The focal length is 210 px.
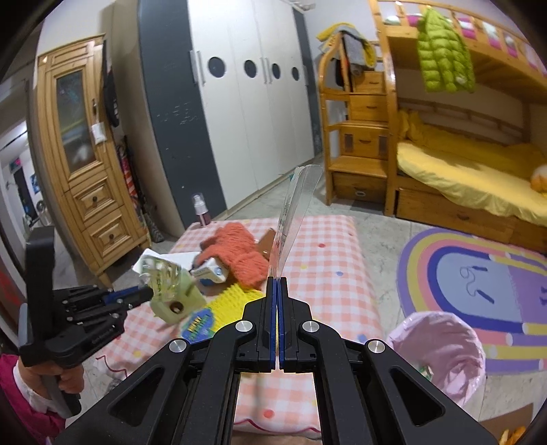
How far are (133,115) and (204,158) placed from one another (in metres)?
0.578

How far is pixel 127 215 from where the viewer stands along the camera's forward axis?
1.035 m

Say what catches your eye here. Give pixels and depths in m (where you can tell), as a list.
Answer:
- pink liner (441, 346): 0.362 m
- rainbow rug (479, 274)
- spray bottle (202, 208): 0.559 m
- bunk bed (461, 170)
- white-blue carton (210, 271): 0.329 m
- clear mango snack bag (295, 212)

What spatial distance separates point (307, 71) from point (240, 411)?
282.6 cm

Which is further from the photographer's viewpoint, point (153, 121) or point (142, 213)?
point (142, 213)

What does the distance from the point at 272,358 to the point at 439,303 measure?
92.7 cm

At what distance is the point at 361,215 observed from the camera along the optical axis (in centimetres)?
131.4

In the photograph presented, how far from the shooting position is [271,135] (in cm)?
174.7

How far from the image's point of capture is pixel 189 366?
0.061m

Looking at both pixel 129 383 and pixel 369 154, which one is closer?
pixel 129 383

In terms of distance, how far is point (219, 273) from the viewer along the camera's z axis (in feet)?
1.091

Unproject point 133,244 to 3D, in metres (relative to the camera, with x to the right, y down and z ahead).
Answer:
(-0.899, 0.071, 1.100)

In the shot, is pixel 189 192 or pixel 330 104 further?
pixel 330 104

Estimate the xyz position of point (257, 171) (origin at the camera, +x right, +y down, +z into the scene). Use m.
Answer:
(-0.161, -0.514, 1.710)

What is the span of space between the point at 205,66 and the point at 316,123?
5.602 feet

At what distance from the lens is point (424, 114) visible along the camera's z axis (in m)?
1.670

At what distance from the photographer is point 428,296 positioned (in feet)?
2.276

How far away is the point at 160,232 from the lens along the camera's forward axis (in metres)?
1.411
